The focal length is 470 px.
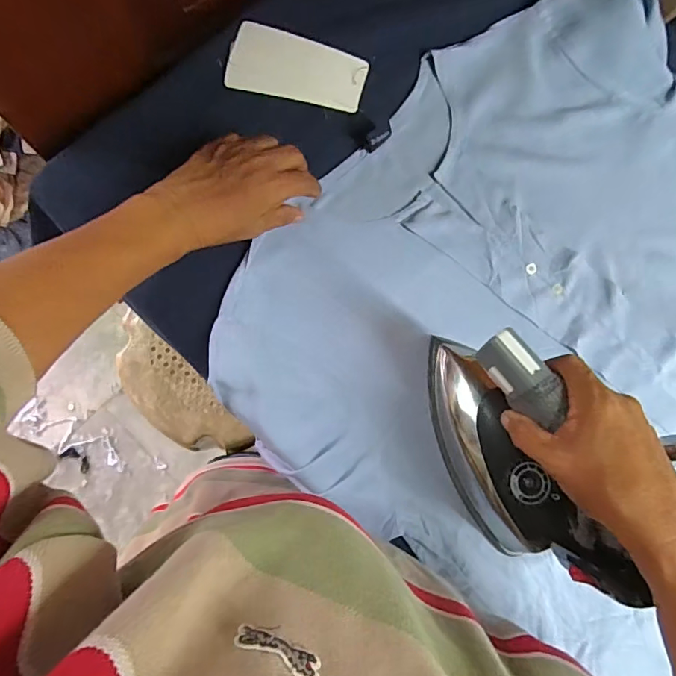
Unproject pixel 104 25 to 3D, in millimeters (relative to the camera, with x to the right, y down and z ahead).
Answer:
(-192, -257, 390)

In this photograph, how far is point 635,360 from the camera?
448 millimetres

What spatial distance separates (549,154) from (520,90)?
68 mm

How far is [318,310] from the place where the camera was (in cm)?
40.6

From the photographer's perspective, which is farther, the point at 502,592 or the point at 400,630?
the point at 502,592

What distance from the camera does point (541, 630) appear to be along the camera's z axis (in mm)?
408

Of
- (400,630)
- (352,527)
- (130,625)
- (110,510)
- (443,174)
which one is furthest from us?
(110,510)

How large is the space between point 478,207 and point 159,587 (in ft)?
1.309

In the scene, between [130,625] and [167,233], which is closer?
[130,625]

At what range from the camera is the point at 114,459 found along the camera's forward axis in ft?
3.721

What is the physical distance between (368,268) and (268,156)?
0.127 m

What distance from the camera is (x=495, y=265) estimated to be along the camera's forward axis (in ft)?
1.445

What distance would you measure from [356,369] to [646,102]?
0.396 m

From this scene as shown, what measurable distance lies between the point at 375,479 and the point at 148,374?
480 millimetres

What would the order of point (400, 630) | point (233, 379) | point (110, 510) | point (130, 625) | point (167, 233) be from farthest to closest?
point (110, 510)
point (233, 379)
point (167, 233)
point (400, 630)
point (130, 625)

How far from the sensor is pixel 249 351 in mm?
387

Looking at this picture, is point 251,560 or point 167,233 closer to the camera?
point 251,560

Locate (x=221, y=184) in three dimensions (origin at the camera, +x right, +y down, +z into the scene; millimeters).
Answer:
(-85, -112, 347)

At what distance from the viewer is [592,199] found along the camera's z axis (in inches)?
18.44

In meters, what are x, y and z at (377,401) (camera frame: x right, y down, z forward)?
(0.034, 0.055, 0.408)

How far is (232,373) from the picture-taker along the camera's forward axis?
1.263ft

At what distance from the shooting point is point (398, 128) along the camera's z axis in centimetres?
44.0
